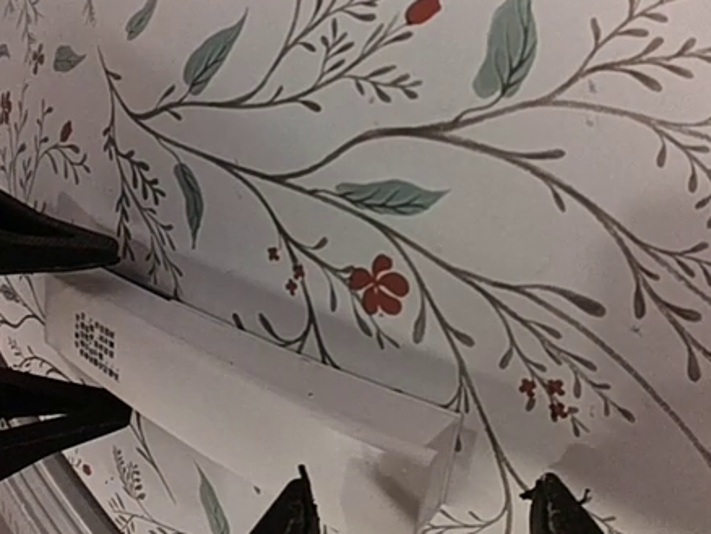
> Give me the depth of pixel (187,296). (Unit: centimetres) Just the number.
17.4
> What is the depth value of pixel (75,359), in centimetres? Just the number.
17.0
> Pixel (534,315) — depth, in centimetres? Just the number.
11.3
> Please tell me the depth of pixel (486,94) as seen from the camera. (Unit: centimetres) Just the number.
11.3
> Give the depth of pixel (73,426) relative to the camera. (Unit: centimetres) Just the number.
17.2
